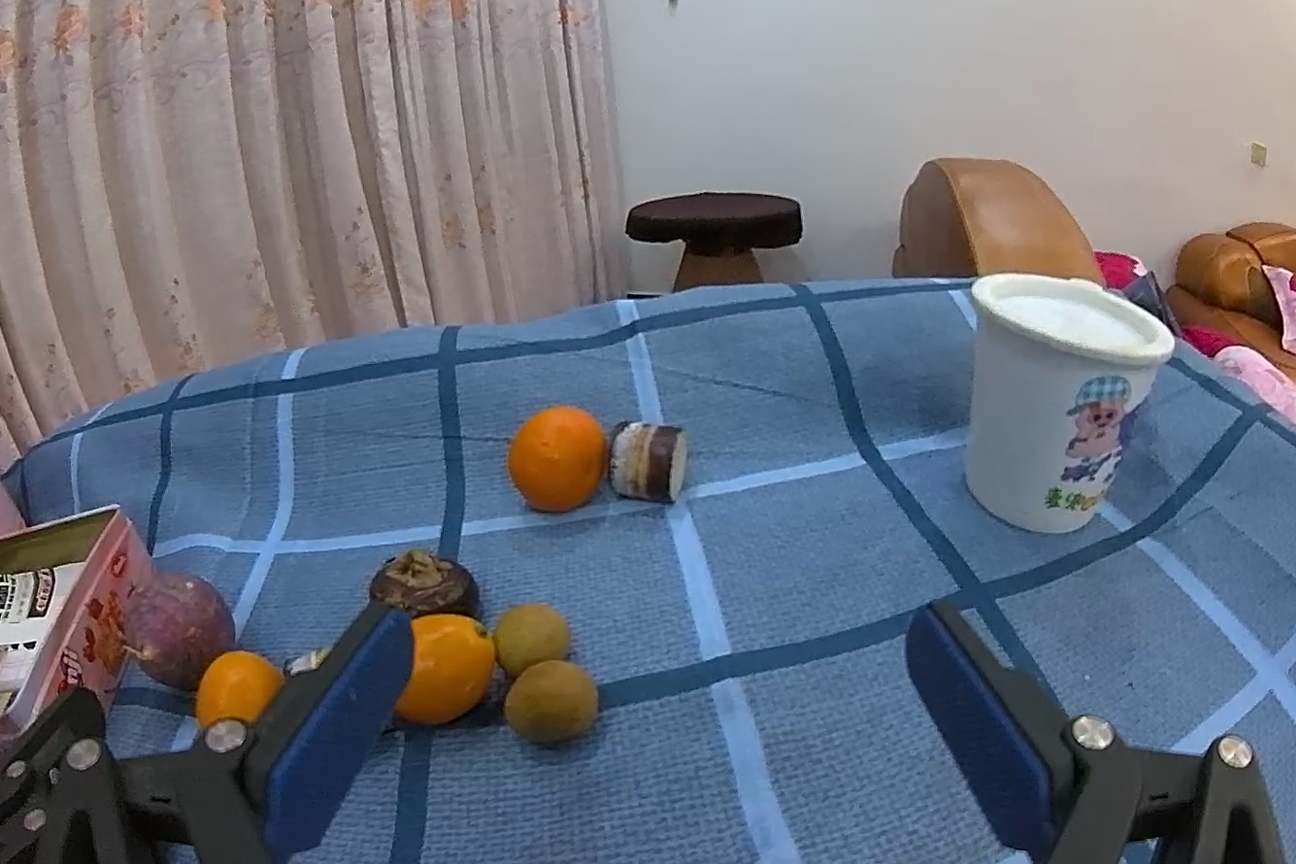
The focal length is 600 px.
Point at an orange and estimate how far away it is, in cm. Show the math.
Location: (558, 447)
Endpoints: (557, 406), (557, 512)
Size in pixels = 512 − 406 = 106 px
Actual size ≈ 4.8 cm
Depth = focal length × actual size ÷ size in pixels = 600 × 4.8 ÷ 106 = 27.2 cm
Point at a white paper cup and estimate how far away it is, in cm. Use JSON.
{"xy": [1071, 355], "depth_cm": 18.4}
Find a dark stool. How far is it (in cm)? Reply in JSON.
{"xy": [720, 228], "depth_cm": 188.1}
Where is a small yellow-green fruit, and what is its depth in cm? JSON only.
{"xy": [553, 701], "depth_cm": 16.5}
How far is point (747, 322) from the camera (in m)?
0.33
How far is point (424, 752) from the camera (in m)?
0.17
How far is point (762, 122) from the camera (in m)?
2.16
